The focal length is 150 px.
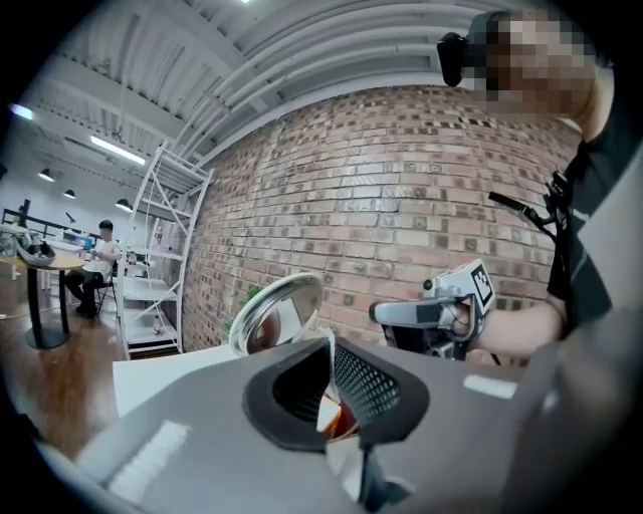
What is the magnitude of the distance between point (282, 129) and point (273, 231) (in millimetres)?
859

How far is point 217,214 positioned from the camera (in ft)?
3.423

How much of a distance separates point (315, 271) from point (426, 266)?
1.313 ft

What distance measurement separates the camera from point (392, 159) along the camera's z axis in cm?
54.3

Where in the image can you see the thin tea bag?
(332,348)

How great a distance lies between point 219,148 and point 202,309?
6.424 ft

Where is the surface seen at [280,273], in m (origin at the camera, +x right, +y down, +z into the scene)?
(-0.197, 0.071, 0.669)

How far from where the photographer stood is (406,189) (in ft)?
1.653

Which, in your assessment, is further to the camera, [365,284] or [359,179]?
[359,179]

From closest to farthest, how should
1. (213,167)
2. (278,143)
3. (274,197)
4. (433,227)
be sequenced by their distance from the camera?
(433,227), (274,197), (278,143), (213,167)

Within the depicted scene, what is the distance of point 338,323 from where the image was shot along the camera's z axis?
0.529 metres

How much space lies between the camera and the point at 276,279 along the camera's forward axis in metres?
0.671

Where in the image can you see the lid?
(275,312)

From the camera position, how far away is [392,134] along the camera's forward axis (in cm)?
56.0

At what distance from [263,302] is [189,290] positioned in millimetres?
1527

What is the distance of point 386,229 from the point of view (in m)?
0.515

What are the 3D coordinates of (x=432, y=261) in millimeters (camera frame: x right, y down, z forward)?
(352, 12, 433)

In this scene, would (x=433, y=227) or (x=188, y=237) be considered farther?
(x=188, y=237)

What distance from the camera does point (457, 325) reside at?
0.544 ft
